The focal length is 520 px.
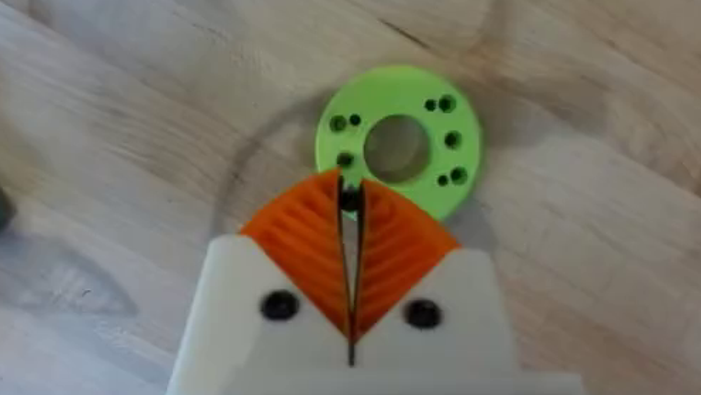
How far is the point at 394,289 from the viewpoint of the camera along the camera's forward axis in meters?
0.162

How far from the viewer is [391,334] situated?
0.141 metres

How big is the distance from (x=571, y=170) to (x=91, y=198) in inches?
10.82

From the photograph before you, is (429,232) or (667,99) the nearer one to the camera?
(429,232)

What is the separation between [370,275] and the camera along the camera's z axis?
16.5cm

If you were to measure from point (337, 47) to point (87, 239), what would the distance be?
18.2 cm

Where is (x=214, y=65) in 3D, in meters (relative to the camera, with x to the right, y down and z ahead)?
(-0.076, -0.074, 0.287)

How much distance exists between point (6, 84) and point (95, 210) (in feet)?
0.283

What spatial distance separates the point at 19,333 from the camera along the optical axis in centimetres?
30.5

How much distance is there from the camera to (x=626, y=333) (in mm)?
308

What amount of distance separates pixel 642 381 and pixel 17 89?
0.398m

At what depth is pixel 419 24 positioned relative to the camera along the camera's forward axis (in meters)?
0.285

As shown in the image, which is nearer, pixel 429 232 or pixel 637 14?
pixel 429 232

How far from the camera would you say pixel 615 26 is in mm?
287

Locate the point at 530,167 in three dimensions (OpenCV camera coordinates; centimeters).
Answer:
(10.2, -1.7, 29.6)

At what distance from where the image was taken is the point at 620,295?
305mm

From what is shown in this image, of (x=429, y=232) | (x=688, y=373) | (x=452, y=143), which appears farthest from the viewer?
(x=688, y=373)

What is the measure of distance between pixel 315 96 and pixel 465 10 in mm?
95

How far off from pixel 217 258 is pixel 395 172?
0.149 m

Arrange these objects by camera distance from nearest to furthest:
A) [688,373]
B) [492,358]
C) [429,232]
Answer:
[492,358] < [429,232] < [688,373]

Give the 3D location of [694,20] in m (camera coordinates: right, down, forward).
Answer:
(0.189, -0.098, 0.287)

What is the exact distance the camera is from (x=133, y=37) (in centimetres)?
28.4

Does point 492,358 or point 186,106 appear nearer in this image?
point 492,358
